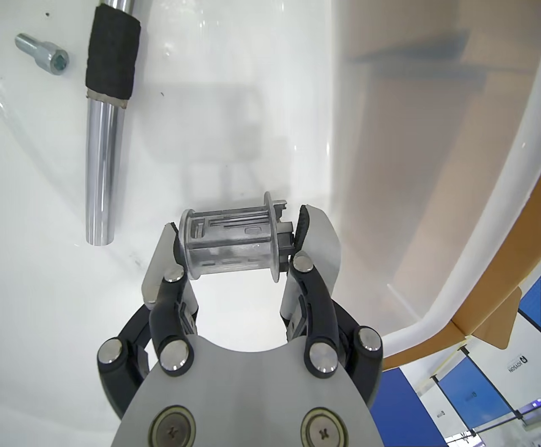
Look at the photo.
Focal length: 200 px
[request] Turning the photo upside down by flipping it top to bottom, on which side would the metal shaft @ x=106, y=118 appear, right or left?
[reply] Left.
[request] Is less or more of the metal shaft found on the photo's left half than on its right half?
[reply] More.
